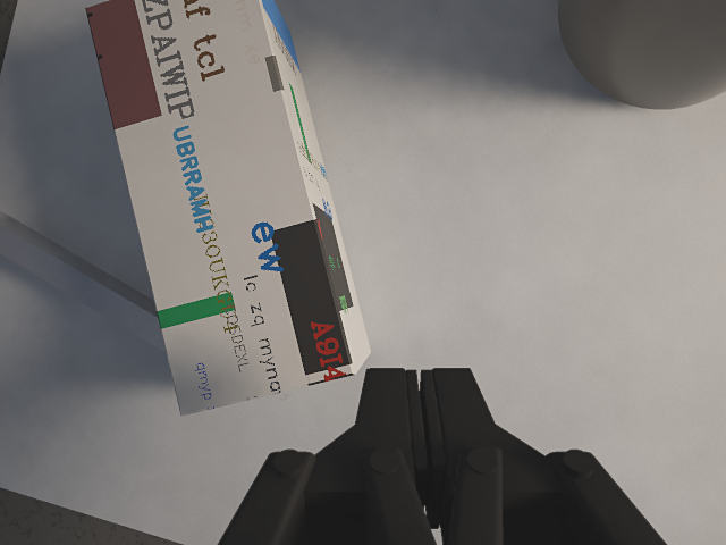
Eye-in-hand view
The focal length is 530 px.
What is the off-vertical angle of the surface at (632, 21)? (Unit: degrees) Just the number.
1
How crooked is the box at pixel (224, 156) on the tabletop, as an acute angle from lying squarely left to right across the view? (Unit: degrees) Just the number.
76
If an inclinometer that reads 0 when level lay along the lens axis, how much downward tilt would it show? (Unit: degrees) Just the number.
84
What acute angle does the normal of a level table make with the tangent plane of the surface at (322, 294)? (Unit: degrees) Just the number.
90
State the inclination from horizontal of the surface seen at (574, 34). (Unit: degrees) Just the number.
86
